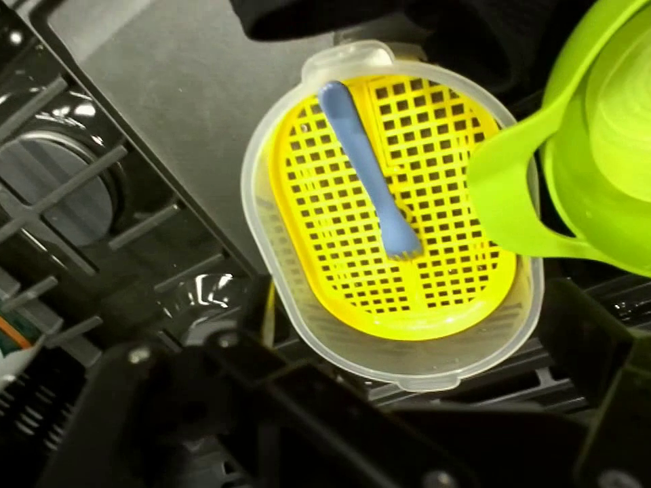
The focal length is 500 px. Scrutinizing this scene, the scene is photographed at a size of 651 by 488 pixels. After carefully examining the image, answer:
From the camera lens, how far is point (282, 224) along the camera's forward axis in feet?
1.171

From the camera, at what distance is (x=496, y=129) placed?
30.6 cm

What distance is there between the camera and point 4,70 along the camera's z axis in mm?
374

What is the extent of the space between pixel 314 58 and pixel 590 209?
0.595 ft

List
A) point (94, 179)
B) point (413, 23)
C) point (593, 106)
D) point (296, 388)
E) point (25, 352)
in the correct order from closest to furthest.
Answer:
point (296, 388), point (413, 23), point (593, 106), point (94, 179), point (25, 352)

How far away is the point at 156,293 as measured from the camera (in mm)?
483

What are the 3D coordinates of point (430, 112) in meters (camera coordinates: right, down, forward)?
(0.065, -0.083, 0.312)

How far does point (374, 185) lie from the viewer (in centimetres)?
31.5

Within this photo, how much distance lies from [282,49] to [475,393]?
1.246ft

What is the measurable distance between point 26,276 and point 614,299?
0.546 meters

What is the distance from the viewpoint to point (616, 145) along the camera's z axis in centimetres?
31.5

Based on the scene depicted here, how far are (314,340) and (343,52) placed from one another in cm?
21.6

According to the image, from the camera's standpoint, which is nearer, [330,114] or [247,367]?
[247,367]

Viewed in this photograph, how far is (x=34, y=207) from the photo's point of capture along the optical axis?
0.429 metres

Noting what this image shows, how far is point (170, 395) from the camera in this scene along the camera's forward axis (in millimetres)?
108

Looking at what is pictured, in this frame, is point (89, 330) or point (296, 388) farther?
point (89, 330)

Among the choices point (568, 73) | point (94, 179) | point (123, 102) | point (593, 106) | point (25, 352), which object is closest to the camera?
point (568, 73)

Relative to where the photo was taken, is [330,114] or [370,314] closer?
[330,114]

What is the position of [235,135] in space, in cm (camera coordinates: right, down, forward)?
(-6.6, -7.9, 36.3)

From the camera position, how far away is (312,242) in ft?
1.264

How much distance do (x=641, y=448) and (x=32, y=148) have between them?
458 mm

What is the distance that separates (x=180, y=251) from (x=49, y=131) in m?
0.142

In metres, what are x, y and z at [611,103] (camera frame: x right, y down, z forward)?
(0.172, -0.085, 0.303)
